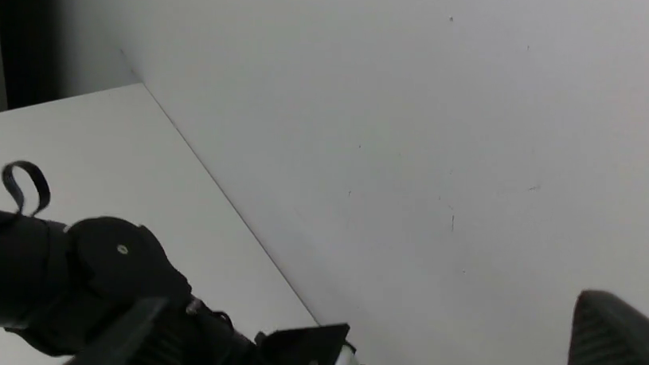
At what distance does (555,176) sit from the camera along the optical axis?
0.426 metres

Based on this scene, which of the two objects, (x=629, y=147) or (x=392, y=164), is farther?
(x=392, y=164)

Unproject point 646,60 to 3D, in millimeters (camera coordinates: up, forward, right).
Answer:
(62, 358, 162)

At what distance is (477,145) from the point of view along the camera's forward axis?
1.543ft

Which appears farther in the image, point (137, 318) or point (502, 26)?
point (502, 26)

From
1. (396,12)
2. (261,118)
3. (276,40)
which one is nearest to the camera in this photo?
(396,12)

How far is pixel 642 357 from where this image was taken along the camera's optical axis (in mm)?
93

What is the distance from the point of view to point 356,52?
0.548m

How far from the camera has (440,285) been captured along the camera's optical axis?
0.544 m

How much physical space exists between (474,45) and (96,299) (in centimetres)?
26.5

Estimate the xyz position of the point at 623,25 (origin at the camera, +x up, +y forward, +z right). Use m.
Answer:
(0.080, 0.362, 0.153)

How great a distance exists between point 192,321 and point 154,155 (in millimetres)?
468

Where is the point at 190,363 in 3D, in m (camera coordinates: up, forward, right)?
(-0.094, 0.386, -0.070)

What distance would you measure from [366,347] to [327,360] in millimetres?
299

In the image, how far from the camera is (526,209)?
45.1cm

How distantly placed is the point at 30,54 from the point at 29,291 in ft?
3.436

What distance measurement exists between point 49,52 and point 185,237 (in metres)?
0.628

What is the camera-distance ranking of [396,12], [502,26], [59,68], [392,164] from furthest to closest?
1. [59,68]
2. [392,164]
3. [396,12]
4. [502,26]

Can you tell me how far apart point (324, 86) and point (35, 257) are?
0.298 metres

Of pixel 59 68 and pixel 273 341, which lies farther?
pixel 59 68

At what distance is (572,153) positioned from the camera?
410 mm

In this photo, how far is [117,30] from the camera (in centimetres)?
95.4

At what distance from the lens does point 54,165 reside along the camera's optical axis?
2.614 ft
